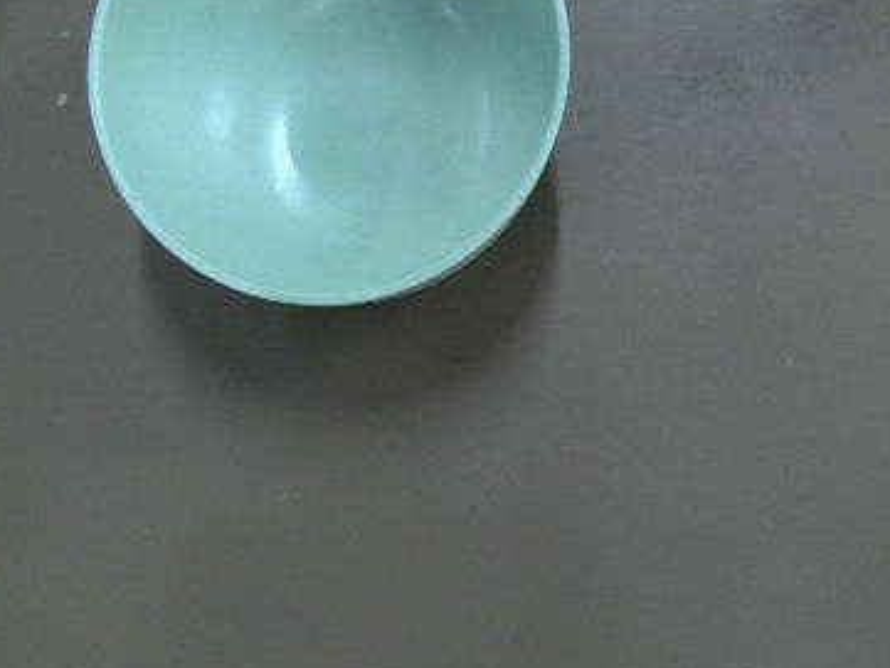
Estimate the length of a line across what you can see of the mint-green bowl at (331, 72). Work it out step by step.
Real size ~ 13.2 cm
Edge pixels: (89, 99), (563, 99)
Apparent size = 563 - 89 = 474 px
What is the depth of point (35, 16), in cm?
37.9
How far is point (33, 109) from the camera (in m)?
0.378
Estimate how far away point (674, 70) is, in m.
0.364
